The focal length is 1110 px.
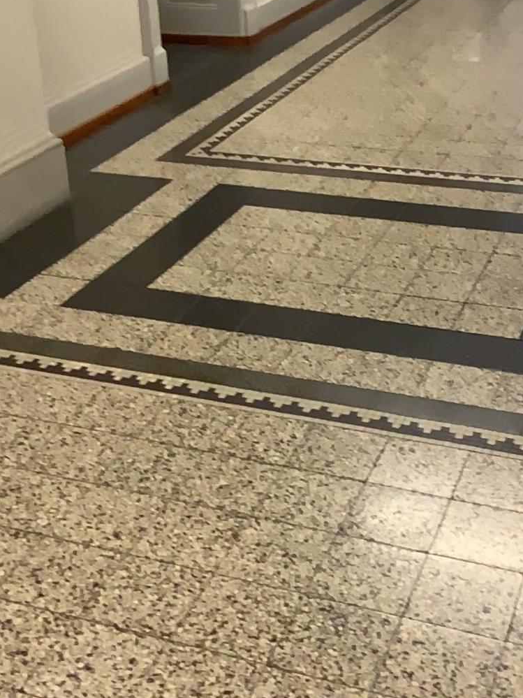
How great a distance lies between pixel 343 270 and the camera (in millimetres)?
3661

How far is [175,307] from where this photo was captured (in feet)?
11.4

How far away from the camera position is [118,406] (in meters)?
2.95

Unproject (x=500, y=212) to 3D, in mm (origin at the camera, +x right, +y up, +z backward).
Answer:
(877, 498, -4040)

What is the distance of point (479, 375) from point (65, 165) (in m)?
2.33

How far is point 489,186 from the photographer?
427 centimetres

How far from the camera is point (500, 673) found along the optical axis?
204cm

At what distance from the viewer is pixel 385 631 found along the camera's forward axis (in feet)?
7.07

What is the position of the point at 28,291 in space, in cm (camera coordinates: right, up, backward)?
(-75, 19, -363)

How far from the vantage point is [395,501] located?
253 centimetres

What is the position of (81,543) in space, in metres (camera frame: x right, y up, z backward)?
(-0.39, -0.42, -2.44)

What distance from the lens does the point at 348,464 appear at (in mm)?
2667

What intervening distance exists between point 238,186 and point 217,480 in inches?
79.0

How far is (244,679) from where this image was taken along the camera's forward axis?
6.78ft
